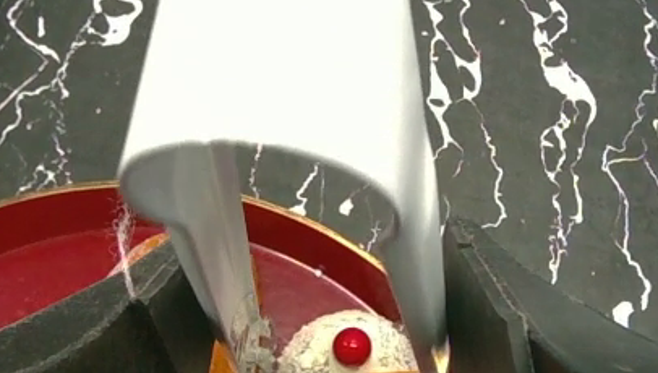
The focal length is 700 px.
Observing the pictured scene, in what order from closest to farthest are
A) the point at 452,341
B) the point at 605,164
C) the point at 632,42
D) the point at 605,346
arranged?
1. the point at 605,346
2. the point at 452,341
3. the point at 605,164
4. the point at 632,42

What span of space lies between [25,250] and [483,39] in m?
0.223

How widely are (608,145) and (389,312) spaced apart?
129 millimetres

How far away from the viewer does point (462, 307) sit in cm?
11.0

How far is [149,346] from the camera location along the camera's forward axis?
0.097 metres

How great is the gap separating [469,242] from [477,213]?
18.5 cm

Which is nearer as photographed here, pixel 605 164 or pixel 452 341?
pixel 452 341

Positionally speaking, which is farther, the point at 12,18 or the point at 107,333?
the point at 12,18

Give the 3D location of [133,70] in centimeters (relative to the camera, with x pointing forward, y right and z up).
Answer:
(32.5, -8.9, 5.3)

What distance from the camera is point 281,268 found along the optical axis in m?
0.286

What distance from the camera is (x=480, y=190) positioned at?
0.304 meters

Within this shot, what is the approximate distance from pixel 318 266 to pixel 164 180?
0.633 feet

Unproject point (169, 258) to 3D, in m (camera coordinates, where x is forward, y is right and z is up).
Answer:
(0.117, -0.026, -0.012)

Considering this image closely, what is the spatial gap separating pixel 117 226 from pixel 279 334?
0.079 metres

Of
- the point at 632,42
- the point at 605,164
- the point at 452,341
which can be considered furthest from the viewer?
the point at 632,42

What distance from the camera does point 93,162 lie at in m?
0.307

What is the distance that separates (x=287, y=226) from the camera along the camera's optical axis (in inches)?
10.81

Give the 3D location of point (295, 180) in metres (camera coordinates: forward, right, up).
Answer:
(0.305, -0.014, 0.003)

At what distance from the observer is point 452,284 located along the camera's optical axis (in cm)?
12.0

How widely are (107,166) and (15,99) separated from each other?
0.181 feet

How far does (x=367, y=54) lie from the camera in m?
0.097

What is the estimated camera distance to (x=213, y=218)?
107 mm

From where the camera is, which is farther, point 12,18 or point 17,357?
point 12,18
